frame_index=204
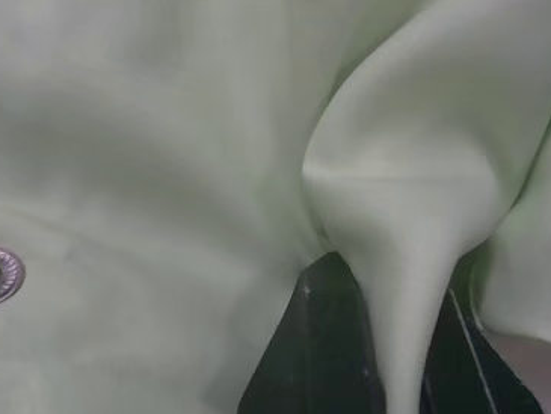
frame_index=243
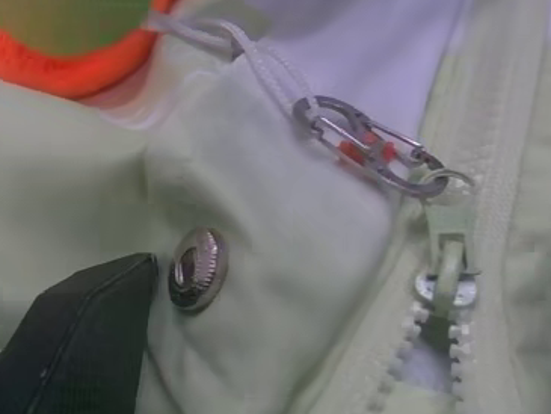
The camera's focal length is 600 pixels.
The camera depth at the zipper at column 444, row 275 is 9.4 centimeters.
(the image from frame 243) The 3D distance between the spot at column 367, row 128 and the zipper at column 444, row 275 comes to 3.2 centimeters.
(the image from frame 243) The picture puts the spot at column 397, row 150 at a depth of 10.9 centimeters.
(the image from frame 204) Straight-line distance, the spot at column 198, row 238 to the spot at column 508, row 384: 4.7 centimeters.
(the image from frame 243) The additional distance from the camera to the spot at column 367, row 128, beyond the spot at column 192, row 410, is 2.3 centimeters.
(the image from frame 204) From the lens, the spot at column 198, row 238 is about 9.0 centimeters away.
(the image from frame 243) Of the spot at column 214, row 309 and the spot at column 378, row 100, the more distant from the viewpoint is the spot at column 378, row 100.
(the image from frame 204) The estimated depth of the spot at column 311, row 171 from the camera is 8.4 centimeters.
